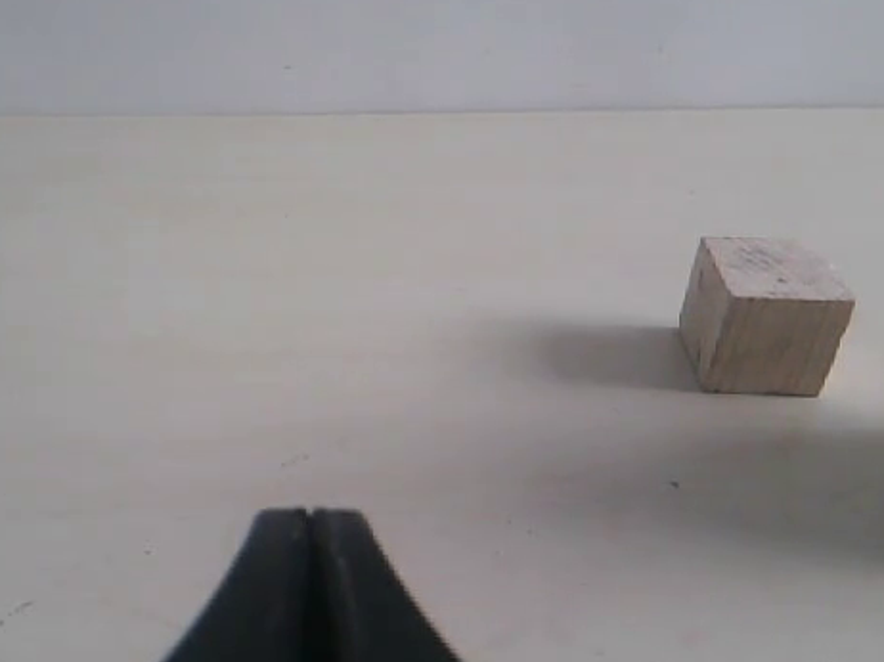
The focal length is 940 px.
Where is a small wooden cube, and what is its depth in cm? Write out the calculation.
Position in the image: (768, 305)
Opposite edges: (682, 313), (848, 319)
Size in pixels = √((848 − 682)² + (319 − 313)²) = 166 px
Real size ≈ 6.9 cm
Distance = focal length × real size / size in pixels = 940 × 6.9 / 166 = 39.1 cm
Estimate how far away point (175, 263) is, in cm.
50.8
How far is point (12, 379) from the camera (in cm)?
42.7
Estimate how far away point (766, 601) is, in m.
0.32
